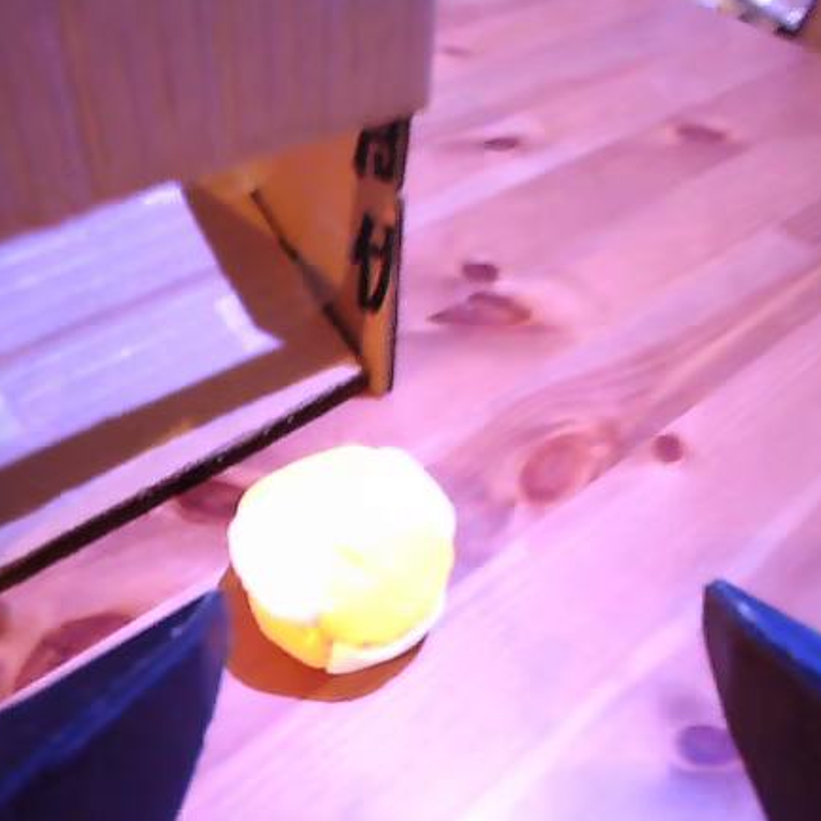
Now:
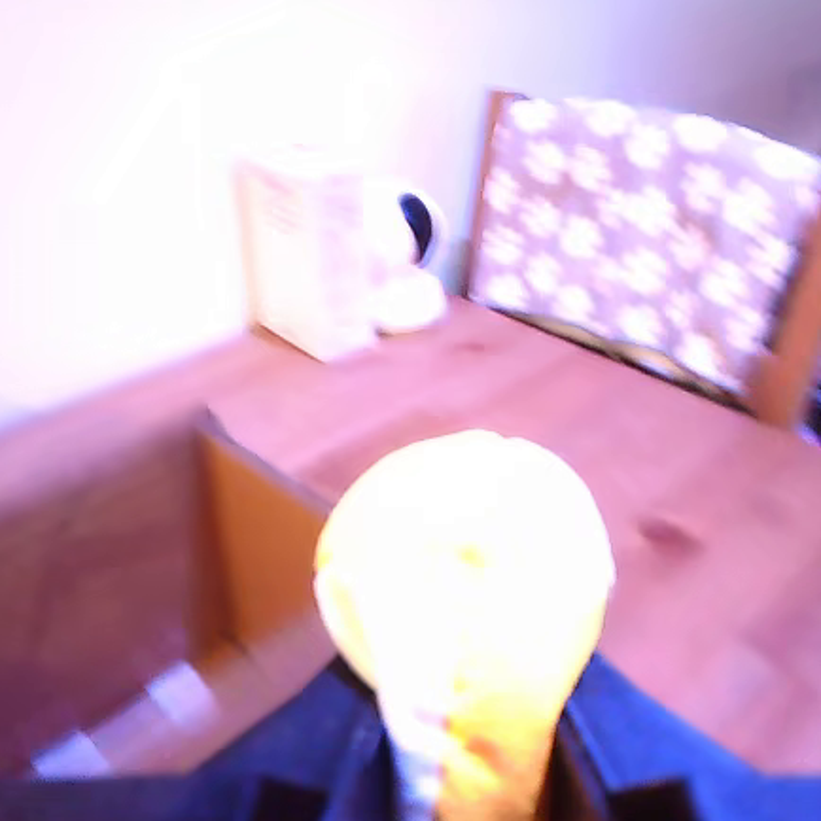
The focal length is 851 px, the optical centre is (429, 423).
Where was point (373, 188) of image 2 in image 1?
out of view
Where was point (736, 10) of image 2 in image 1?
out of view
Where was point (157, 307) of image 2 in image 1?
out of view
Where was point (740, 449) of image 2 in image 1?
[795, 72]
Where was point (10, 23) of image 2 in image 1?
out of view
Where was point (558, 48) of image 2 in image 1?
out of view
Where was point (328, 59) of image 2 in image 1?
out of view
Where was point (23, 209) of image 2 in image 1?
out of view
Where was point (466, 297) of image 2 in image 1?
out of view
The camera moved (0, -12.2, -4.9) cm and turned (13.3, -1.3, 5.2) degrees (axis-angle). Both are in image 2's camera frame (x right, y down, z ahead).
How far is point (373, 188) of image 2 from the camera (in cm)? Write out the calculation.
Same point in image 1: out of view, so can't triangulate
Depth by eye: about 62.7 cm
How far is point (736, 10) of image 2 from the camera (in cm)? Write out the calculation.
Same point in image 1: out of view, so can't triangulate
Depth by eye: about 100.2 cm
